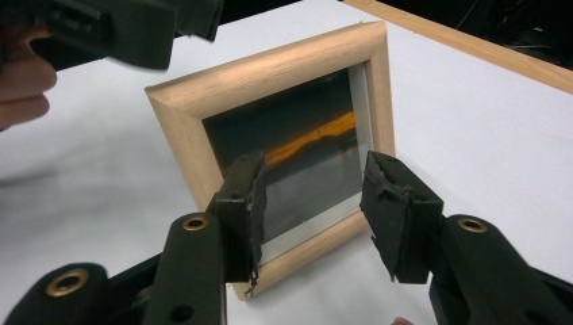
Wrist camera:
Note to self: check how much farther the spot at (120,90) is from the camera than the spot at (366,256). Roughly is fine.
Just about 6 inches.
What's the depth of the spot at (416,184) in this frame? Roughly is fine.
It's about 3 inches away.
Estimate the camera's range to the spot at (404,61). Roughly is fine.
I'd say 14 inches.
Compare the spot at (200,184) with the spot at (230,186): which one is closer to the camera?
That's the spot at (230,186).
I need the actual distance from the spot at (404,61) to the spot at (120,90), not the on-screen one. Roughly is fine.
13 inches
